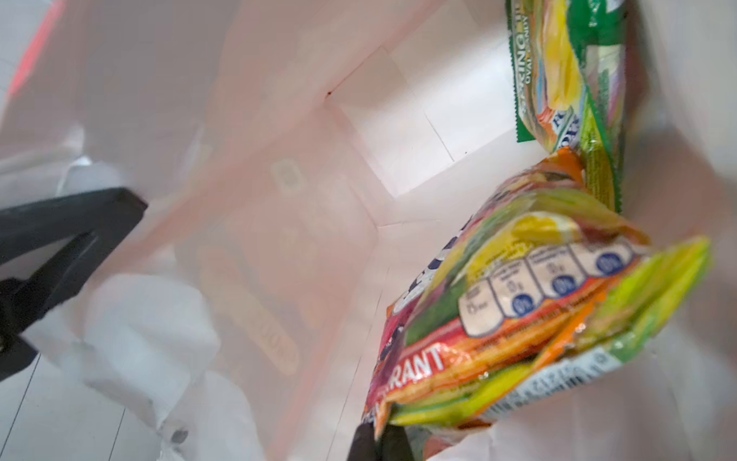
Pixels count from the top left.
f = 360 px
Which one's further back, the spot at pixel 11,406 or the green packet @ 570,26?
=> the spot at pixel 11,406
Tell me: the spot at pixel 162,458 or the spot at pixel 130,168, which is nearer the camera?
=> the spot at pixel 130,168
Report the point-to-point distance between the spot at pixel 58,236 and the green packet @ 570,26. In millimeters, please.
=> 194 millimeters
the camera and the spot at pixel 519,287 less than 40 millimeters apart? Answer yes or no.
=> no
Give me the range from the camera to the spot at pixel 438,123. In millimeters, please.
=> 324 millimeters
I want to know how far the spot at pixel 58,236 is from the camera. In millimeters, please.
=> 126 millimeters
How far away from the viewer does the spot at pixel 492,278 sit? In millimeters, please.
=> 84 millimeters
